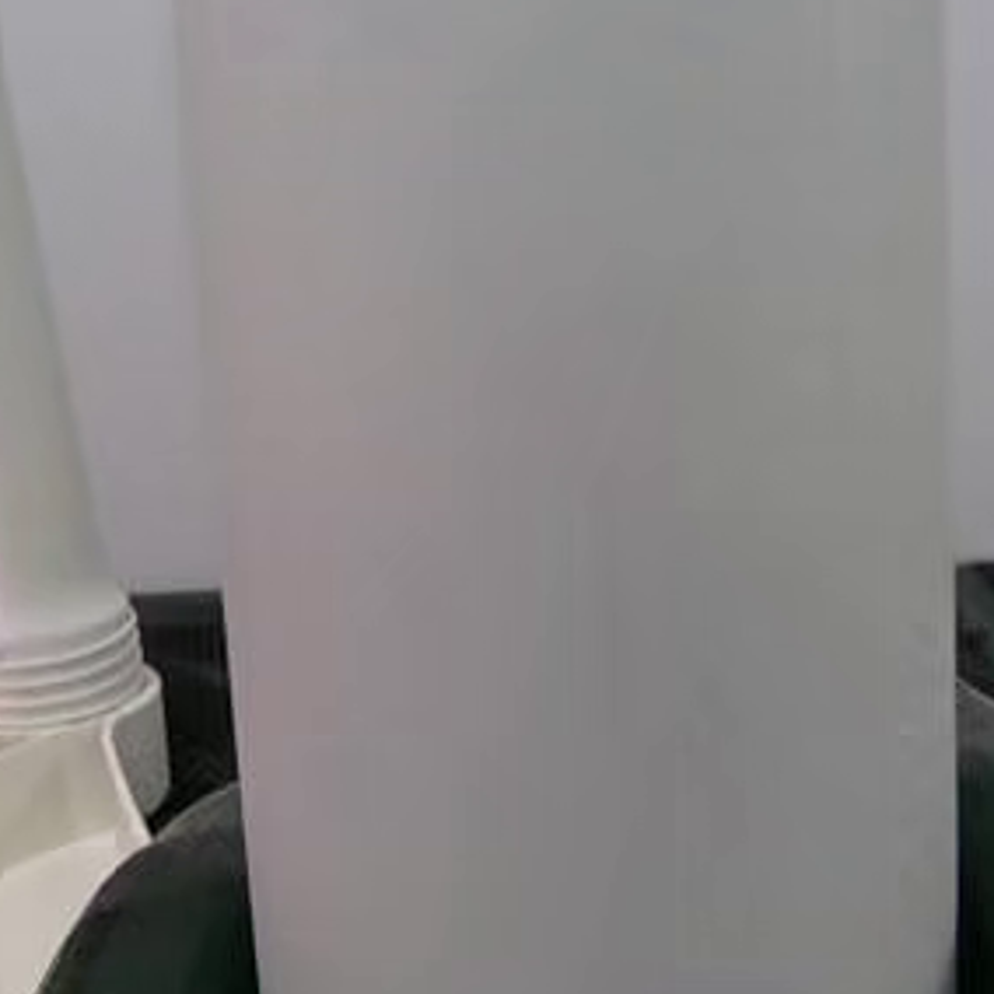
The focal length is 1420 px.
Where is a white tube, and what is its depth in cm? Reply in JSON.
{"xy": [565, 120], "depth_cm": 5.7}
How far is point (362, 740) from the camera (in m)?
0.062
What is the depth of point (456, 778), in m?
0.060
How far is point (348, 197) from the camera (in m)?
0.059
